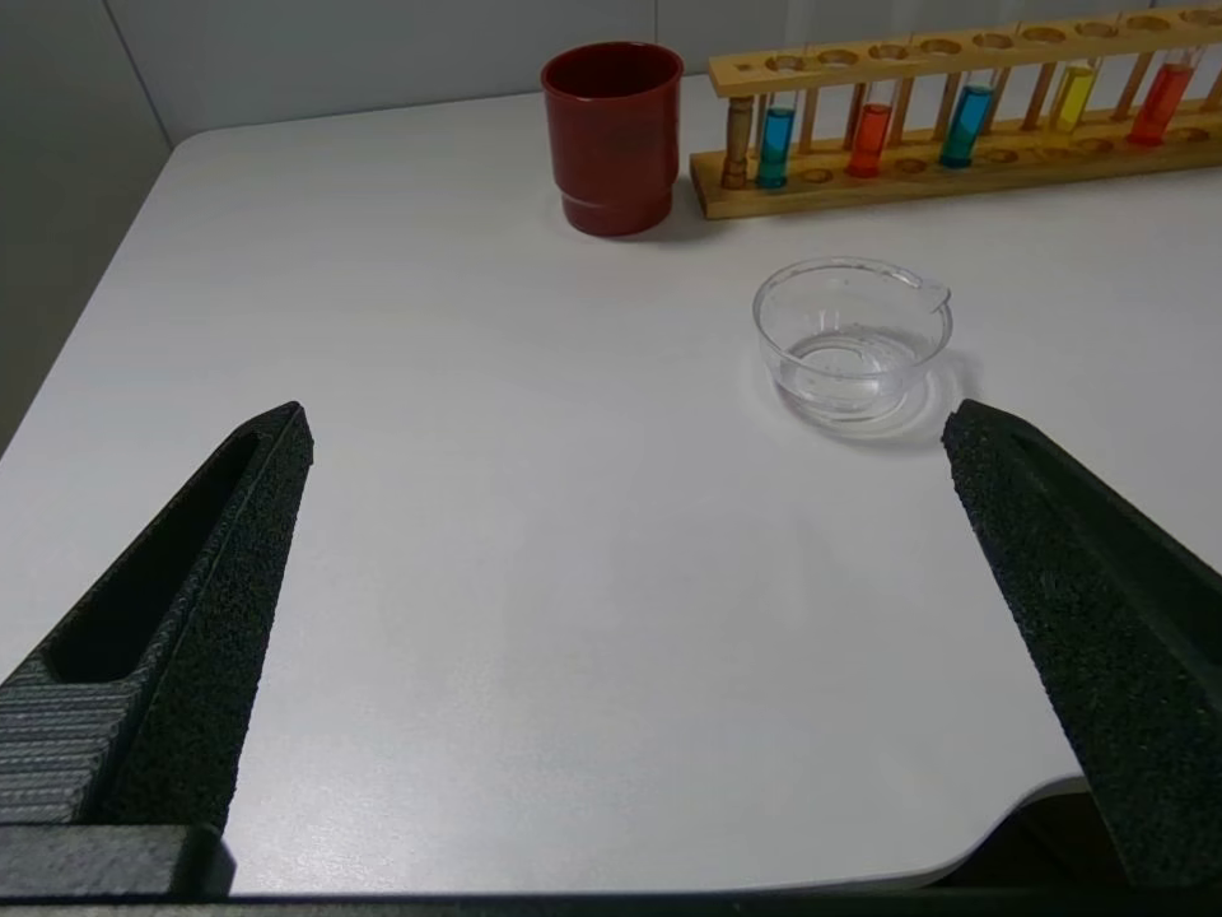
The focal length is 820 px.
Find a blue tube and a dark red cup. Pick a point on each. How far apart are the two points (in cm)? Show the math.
Blue tube: pixel (777, 122), depth ≈ 47.2 cm
Dark red cup: pixel (612, 180), depth ≈ 47.5 cm
Difference across the image ≈ 10.0 cm
Depth difference = 47.5 − 47.2 = 0.3 cm
Total distance = √(difference across the image² + depth difference²) = √(10.0² + 0.3²) = 10.0 cm
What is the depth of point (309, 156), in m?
0.600
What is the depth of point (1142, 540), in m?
0.090
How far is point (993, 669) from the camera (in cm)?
29.3
